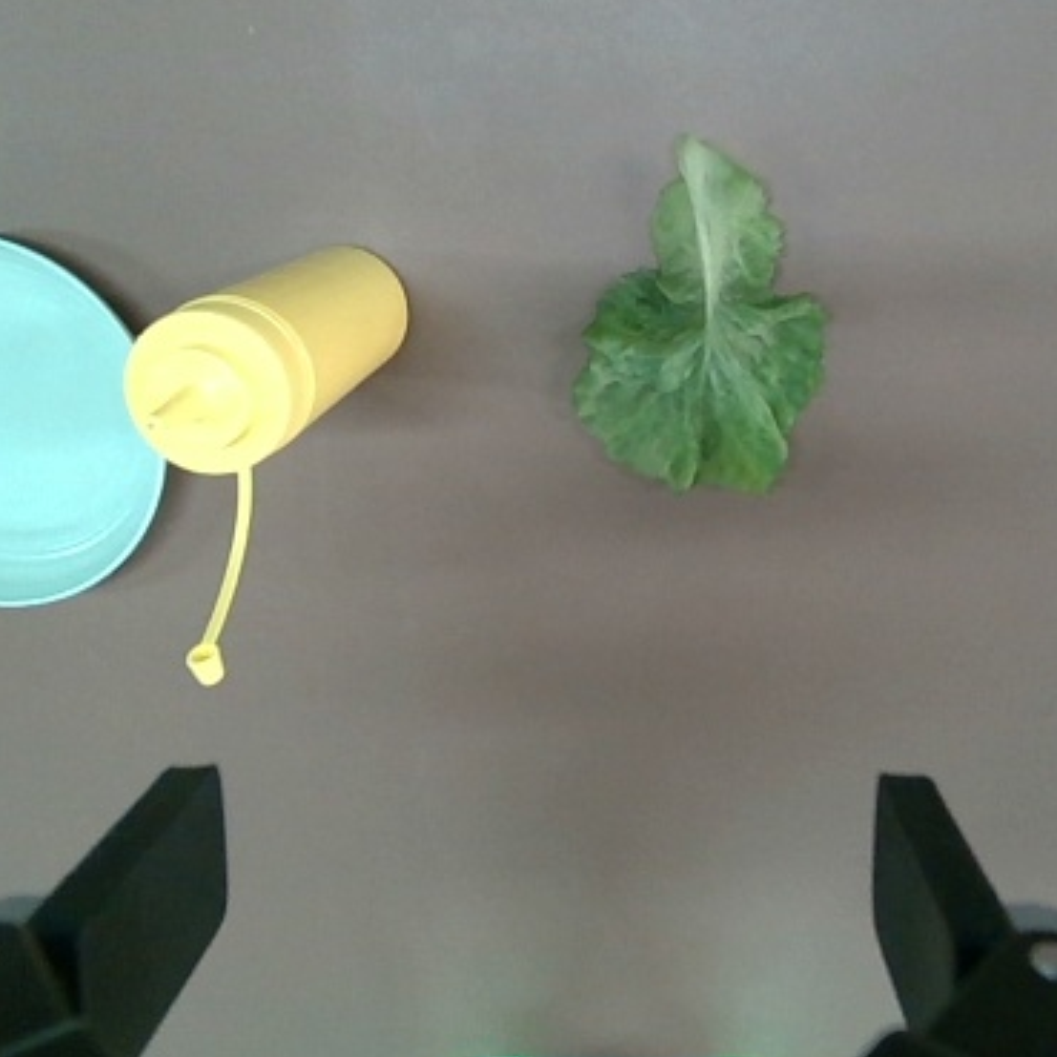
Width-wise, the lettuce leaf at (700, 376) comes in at 110 mm.
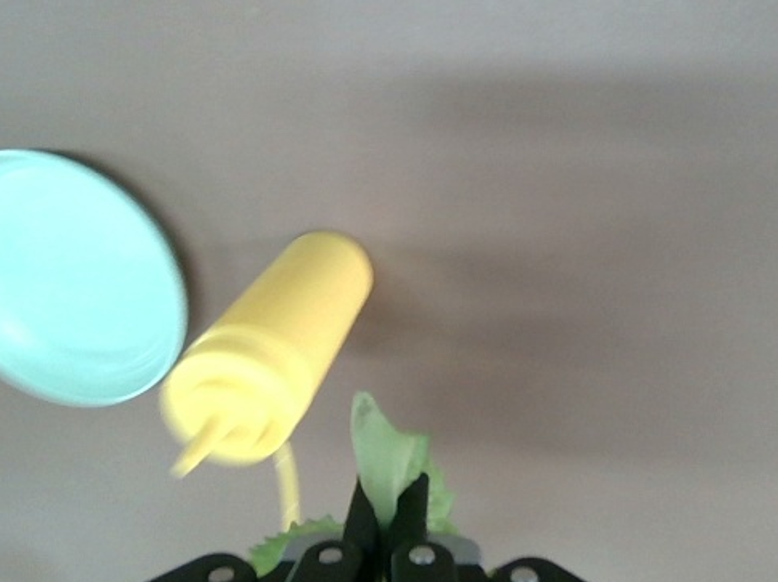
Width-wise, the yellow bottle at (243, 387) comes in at 63 mm.
